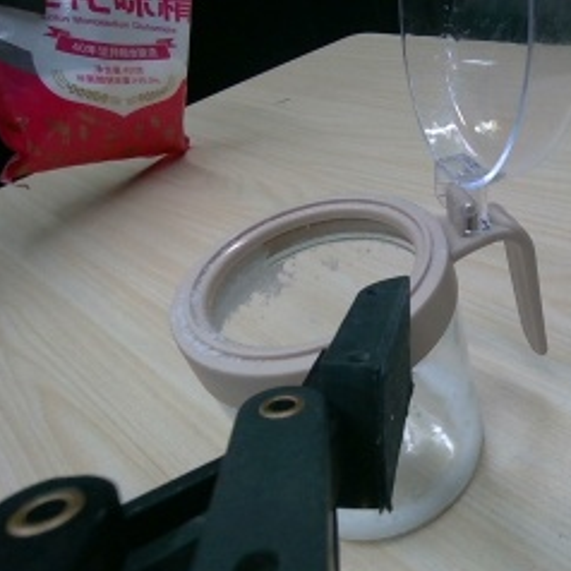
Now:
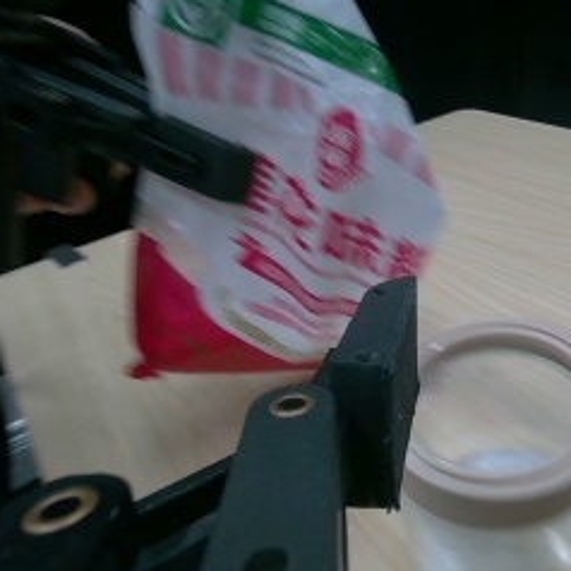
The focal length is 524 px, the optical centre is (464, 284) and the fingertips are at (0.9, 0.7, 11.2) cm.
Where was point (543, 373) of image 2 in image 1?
[391, 260]
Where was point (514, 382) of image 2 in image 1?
[360, 274]
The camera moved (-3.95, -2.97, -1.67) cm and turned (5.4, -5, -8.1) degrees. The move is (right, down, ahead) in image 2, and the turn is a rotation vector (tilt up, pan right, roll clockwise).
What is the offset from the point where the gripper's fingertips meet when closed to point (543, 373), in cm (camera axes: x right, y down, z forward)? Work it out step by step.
Same point in image 1: (391, 260)
Lens distortion: small
With the camera's turn undone = (391, 260) rotated by (-5.4, 5, 8.1) degrees = (438, 303)
Parallax in x = 438 − 543 = -105 px
Pixels from centre = 438 − 464 = -26 px
Depth = (focal length × move right − pixels from centre × move ahead) ÷ parallax = (524 × (-3.95) − (-26) × (-1.67)) ÷ (-105) = (-2069.8 − 43.42) ÷ (-105) = -2113.22 ÷ (-105) = 20.1 cm
Right of the camera = (x − centre x) × depth ÷ focal length = (543 − 464) × 20.1 ÷ 524 = 3.0 cm
Down from the camera = (y − centre y) × depth ÷ focal length = (373 − 284) × 20.1 ÷ 524 = 3.4 cm
Offset = (right, down, depth) − fingertips = (3.0, 3.4, 20.1) − (0.9, 0.7, 11.2) = (2.1, 2.7, 8.9) cm
Would the fingertips close on that exact spot? no
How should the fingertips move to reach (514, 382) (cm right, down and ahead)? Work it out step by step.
Same point in image 1: (360, 274)
Lens distortion: small
With the camera's turn undone = (360, 274) rotated by (-5.4, 5, 8.1) degrees = (406, 312)
Parallax in x = 406 − 514 = -108 px
Pixels from centre = 406 − 464 = -58 px
Depth = (focal length × move right − pixels from centre × move ahead) ÷ parallax = (524 × (-3.95) − (-58) × (-1.67)) ÷ (-108) = (-2069.8 − 96.86) ÷ (-108) = -2166.66 ÷ (-108) = 20.1 cm
Right of the camera = (x − centre x) × depth ÷ focal length = (514 − 464) × 20.1 ÷ 524 = 1.9 cm
Down from the camera = (y − centre y) × depth ÷ focal length = (382 − 284) × 20.1 ÷ 524 = 3.8 cm
Offset = (right, down, depth) − fingertips = (1.9, 3.8, 20.1) − (0.9, 0.7, 11.2) = (1.0, 3.1, 8.9) cm
Would the fingertips close on that exact spot? no
